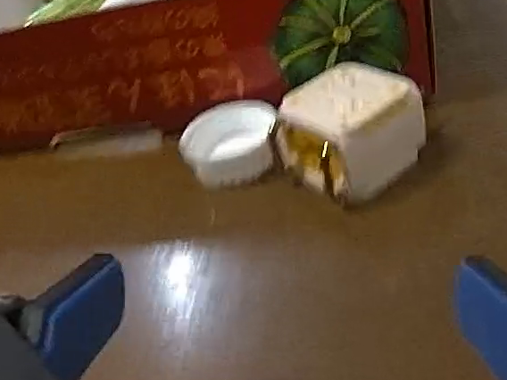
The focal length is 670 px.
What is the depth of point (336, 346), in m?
0.189
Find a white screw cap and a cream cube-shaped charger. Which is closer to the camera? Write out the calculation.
White screw cap: pixel (229, 144), depth ~ 26.9 cm
Cream cube-shaped charger: pixel (350, 133), depth ~ 23.2 cm
Comparison: 23.2 < 26.9
Closer to the camera: cream cube-shaped charger
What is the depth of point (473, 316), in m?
0.124
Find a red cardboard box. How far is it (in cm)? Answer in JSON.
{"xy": [76, 91], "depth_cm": 30.4}
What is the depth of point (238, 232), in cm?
24.6
